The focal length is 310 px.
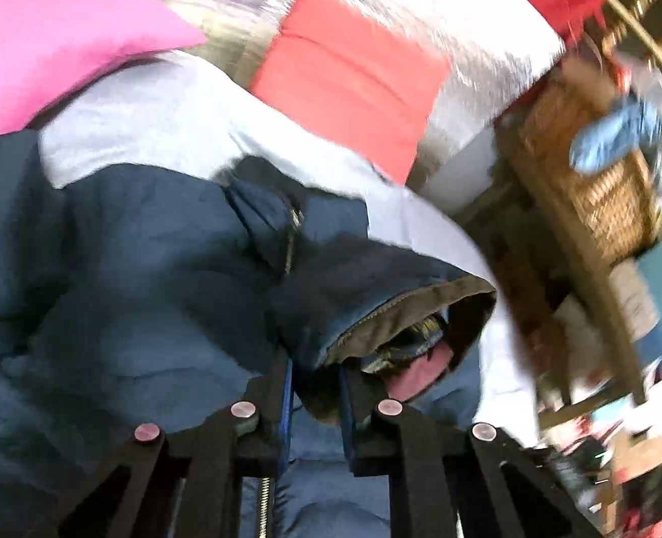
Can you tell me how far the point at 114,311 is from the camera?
197 mm

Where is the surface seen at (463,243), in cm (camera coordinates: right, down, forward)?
(29.9, -5.6, 65.2)

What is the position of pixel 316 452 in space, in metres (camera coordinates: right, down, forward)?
(-0.010, 0.152, 0.225)

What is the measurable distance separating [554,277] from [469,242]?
0.40 m

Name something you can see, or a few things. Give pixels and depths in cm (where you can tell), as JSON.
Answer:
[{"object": "red cloth", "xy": [351, 70], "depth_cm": 53.5}, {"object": "pink pillow", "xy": [23, 49]}, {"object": "dark navy padded jacket", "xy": [134, 277], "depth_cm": 21.9}, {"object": "wicker basket", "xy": [615, 208]}, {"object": "light grey sheet", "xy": [134, 115], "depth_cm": 27.4}]

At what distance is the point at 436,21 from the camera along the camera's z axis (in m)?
0.53

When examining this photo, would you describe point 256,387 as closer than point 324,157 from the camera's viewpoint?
Yes

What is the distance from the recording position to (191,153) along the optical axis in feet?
1.07

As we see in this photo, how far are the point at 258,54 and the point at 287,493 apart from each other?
826mm

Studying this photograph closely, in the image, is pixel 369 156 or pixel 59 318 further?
pixel 369 156

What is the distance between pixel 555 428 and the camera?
1.759 ft

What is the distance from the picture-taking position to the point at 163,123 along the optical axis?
30.0 centimetres

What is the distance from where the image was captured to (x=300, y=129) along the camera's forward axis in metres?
0.51

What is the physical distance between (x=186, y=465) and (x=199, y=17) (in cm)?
83.5

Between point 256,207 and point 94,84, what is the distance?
268 mm

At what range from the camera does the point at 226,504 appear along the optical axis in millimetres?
44

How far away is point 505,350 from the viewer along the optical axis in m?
0.51

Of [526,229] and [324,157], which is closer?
[324,157]
